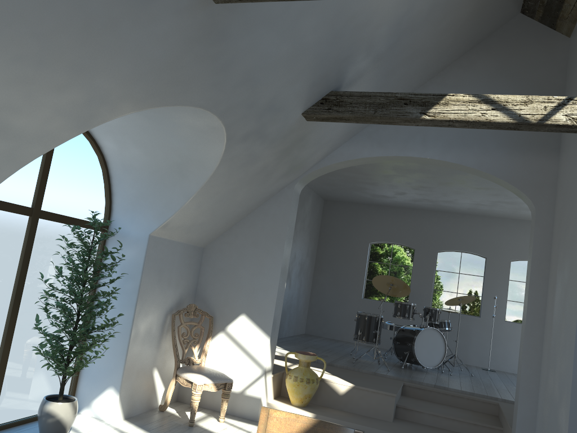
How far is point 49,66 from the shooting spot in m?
2.65

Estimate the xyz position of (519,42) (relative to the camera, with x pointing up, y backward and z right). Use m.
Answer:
(1.86, -5.34, 2.47)

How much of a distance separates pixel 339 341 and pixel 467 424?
4.64 meters

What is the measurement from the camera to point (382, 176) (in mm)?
8013

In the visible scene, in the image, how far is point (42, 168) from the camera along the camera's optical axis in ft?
14.0

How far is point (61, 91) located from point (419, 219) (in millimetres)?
8612

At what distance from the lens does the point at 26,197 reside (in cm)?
415

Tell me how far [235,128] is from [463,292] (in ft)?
24.2

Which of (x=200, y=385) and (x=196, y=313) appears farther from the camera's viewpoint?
(x=196, y=313)

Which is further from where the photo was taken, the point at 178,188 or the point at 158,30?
the point at 178,188

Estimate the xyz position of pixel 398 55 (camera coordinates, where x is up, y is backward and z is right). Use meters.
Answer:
(1.51, -4.68, 1.03)

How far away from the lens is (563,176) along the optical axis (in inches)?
185

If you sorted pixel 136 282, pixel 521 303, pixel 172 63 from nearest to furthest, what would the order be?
pixel 172 63 < pixel 136 282 < pixel 521 303

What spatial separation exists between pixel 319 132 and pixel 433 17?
149 cm

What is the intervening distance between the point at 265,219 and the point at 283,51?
2.56m

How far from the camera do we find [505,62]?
5.35 metres

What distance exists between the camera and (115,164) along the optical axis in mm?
4966

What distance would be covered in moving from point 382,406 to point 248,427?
1.63 metres

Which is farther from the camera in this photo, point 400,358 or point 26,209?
point 400,358

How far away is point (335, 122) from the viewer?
5150mm

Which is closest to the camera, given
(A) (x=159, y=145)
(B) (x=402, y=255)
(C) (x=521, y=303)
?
(A) (x=159, y=145)

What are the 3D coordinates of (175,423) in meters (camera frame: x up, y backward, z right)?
(-2.07, -5.01, -1.13)

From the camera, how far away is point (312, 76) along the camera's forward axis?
4.16 meters
